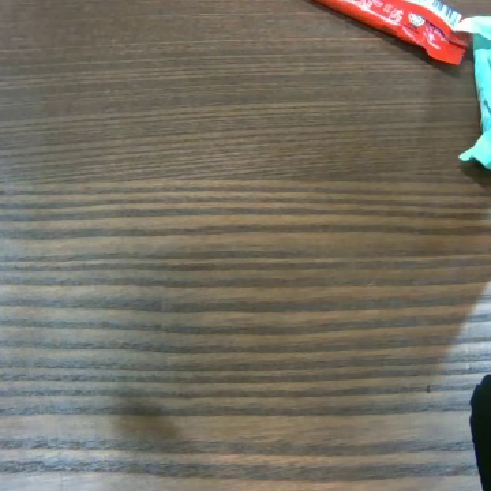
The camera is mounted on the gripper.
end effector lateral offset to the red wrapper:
8.3 cm to the right.
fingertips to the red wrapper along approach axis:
16.0 cm.
